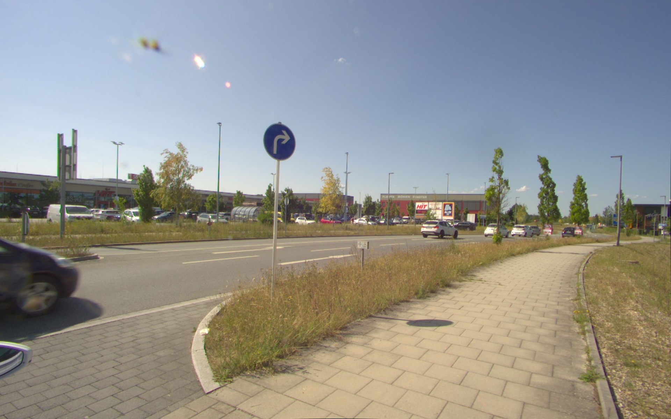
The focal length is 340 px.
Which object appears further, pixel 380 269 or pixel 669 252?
pixel 669 252

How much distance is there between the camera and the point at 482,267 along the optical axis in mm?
11557

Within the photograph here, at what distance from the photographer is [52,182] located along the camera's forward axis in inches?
2136

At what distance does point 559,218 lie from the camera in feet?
92.7

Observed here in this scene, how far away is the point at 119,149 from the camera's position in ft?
158

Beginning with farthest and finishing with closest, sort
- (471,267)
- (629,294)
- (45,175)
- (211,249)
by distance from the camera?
(45,175)
(211,249)
(471,267)
(629,294)

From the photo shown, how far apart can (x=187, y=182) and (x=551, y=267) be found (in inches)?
926

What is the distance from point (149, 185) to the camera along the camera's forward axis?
2968cm

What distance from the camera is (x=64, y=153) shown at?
15039 millimetres

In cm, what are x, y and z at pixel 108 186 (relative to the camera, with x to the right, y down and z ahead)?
(-4486, -553, 6771)

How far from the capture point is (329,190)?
132ft

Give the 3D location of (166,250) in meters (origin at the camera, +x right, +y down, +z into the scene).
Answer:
(-6.72, 1.30, 13.59)

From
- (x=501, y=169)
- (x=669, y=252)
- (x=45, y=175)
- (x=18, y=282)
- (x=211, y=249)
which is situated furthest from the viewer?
(x=45, y=175)

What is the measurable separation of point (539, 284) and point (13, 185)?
7313 cm

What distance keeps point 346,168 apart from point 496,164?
103ft

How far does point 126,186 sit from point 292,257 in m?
66.5

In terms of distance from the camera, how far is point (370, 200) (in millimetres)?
52810

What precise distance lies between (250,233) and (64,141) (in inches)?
422

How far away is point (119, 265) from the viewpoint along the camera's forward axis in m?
9.33

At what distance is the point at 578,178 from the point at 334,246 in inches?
1266

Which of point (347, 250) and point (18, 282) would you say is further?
point (347, 250)

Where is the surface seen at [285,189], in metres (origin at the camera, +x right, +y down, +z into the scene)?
(-6.23, -3.12, 42.07)

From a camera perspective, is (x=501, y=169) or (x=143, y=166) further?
(x=143, y=166)
